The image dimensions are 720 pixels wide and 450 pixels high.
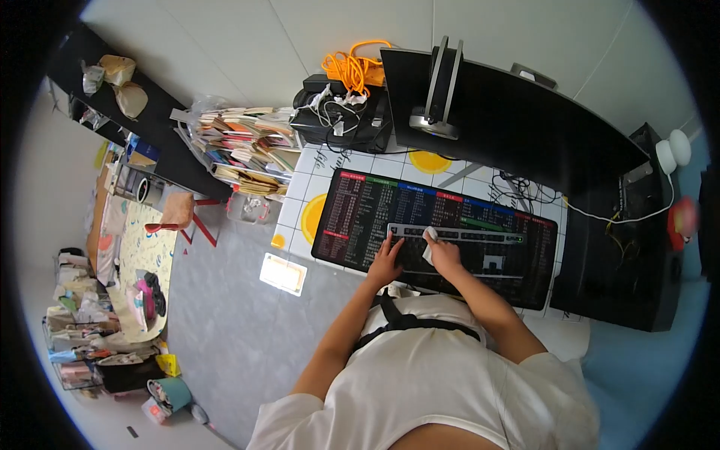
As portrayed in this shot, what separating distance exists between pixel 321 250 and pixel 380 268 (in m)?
0.22

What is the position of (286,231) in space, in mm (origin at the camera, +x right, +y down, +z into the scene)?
(-269, 24, 716)

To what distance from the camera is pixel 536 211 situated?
57.5 cm

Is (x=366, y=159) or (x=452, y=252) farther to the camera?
(x=366, y=159)

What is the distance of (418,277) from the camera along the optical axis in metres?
0.62

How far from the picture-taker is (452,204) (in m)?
0.63

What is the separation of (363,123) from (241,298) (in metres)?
1.81

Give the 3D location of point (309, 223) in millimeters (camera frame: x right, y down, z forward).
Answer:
(-185, -1, 704)

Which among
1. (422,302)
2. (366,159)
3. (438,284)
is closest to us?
(422,302)

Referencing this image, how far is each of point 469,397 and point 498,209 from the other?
558 millimetres

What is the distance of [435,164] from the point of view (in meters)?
0.66

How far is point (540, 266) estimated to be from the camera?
0.55 metres

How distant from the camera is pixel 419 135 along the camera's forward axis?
24.16 inches

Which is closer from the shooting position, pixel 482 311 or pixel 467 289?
pixel 482 311

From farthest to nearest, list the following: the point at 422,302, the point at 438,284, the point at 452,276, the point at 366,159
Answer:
the point at 366,159 > the point at 438,284 > the point at 452,276 > the point at 422,302

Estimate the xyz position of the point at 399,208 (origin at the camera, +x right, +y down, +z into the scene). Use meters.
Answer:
(0.087, -0.044, 0.660)

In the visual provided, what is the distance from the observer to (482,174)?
629 millimetres

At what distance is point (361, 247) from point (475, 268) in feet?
1.09

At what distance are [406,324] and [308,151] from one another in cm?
62.3

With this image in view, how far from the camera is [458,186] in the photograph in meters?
0.64

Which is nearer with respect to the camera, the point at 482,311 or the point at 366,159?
the point at 482,311

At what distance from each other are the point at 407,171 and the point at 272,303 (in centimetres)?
142.8

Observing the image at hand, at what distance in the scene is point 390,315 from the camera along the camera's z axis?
433 millimetres
